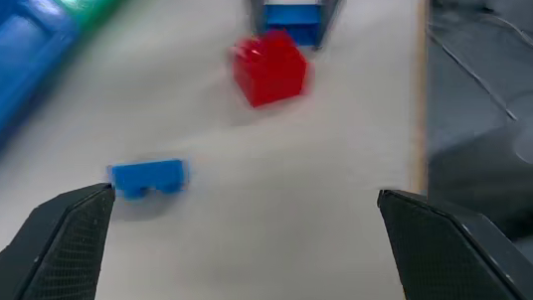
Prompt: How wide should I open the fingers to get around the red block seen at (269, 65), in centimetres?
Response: 4.0

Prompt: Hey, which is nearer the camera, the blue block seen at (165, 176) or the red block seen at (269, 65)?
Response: blue block

